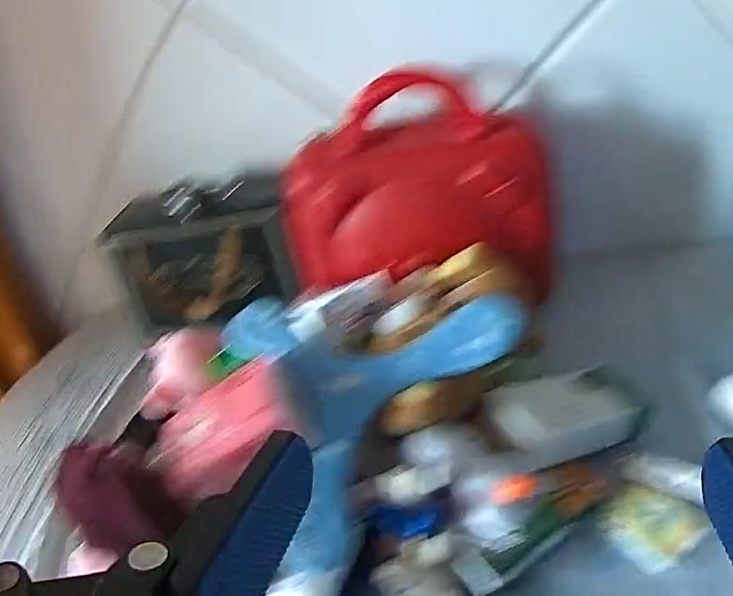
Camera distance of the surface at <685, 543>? That's 35.9 cm.
